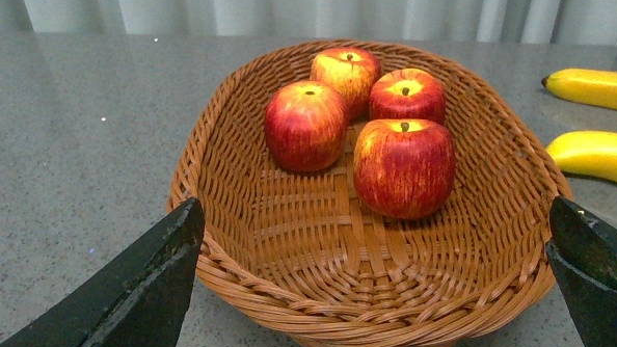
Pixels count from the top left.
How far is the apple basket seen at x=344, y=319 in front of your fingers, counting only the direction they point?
Something like 2.7 cm.

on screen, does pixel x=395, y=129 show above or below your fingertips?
In the photo, pixel x=395, y=129 is above the fingertips.

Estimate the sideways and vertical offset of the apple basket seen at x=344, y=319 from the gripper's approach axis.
Move the gripper 0.4 cm left and 8.5 cm down.

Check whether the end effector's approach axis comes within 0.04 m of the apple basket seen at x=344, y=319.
No.

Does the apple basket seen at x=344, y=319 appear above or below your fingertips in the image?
In the image, the apple basket seen at x=344, y=319 is below the fingertips.

